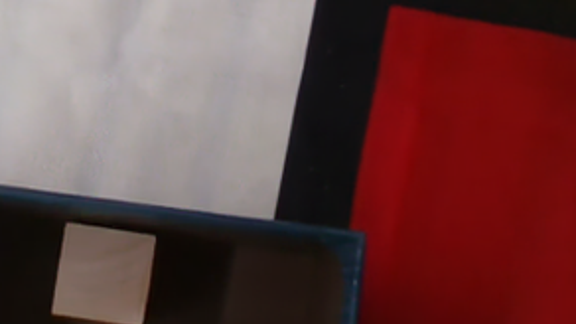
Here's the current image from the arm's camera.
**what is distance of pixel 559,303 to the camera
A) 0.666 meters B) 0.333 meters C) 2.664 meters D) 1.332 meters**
B

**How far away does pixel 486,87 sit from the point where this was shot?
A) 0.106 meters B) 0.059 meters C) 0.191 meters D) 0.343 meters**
D

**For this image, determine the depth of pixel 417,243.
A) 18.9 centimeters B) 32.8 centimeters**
B

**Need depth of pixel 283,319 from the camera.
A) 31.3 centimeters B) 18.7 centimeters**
A

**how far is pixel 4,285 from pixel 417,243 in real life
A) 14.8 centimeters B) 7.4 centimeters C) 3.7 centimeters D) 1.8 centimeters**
A

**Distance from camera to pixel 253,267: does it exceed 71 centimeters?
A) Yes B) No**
B

